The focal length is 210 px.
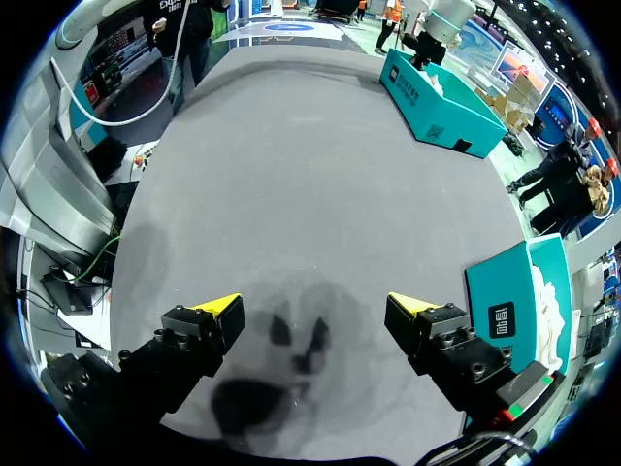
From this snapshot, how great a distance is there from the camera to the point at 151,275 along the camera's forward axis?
0.236 m

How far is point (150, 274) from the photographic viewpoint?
236mm

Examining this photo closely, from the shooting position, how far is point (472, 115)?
1.090 ft

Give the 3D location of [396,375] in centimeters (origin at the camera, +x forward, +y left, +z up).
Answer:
(21.5, -11.6, -21.5)

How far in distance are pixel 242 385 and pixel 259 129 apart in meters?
0.451

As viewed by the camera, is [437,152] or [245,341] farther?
[437,152]

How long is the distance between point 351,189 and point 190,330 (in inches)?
12.49

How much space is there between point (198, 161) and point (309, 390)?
0.420 metres

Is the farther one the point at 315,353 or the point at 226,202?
the point at 226,202

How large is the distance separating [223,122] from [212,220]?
251mm

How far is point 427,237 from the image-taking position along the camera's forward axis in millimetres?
319

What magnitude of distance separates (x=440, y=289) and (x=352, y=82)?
0.633 m

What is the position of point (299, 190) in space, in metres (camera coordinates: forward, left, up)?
(0.330, 0.025, 0.052)

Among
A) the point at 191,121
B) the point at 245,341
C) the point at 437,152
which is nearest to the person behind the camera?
the point at 245,341

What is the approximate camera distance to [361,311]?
0.256 m

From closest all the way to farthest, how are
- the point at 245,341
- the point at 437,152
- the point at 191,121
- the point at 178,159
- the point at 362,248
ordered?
the point at 245,341 < the point at 362,248 < the point at 178,159 < the point at 191,121 < the point at 437,152

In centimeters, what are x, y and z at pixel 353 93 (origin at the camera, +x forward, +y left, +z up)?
(50.7, -11.3, 37.6)

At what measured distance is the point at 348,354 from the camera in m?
0.227

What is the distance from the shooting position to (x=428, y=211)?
34.4cm

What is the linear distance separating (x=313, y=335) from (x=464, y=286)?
0.898 feet

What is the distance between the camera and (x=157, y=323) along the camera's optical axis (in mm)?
206

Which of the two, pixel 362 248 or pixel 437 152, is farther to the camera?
pixel 437 152

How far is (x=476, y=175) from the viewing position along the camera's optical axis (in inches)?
16.72
